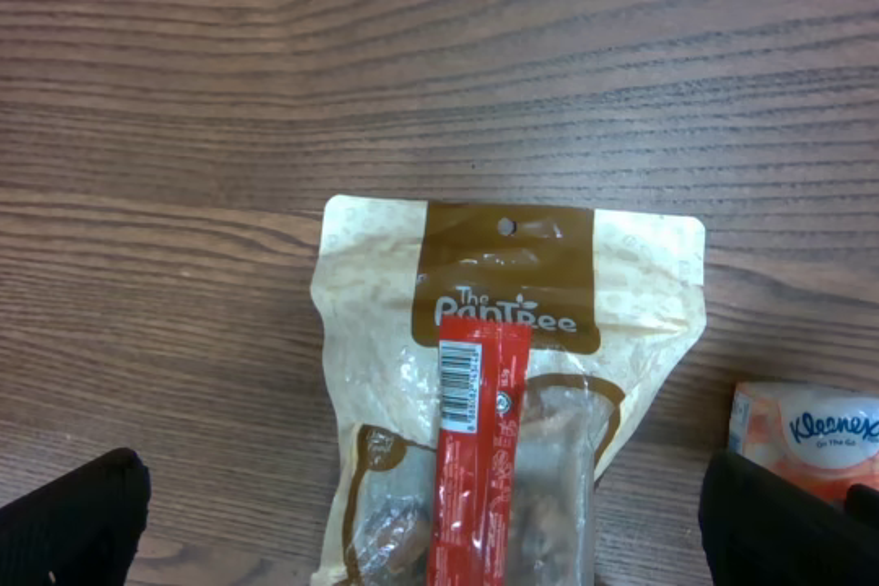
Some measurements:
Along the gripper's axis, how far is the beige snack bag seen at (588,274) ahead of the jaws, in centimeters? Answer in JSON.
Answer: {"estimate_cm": 11.9}
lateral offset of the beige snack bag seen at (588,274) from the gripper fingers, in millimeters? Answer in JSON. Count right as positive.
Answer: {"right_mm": 67}
